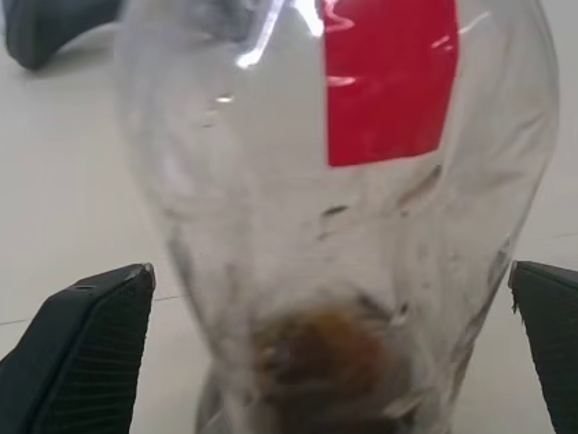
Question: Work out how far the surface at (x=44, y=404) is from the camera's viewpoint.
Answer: 6.0 centimeters.

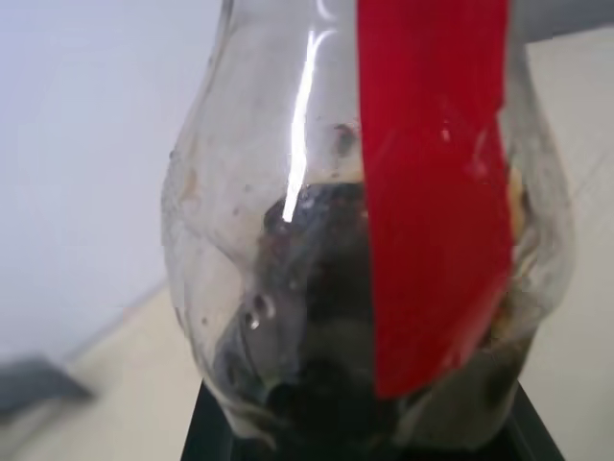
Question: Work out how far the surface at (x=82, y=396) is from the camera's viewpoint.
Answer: 42.0 centimeters.

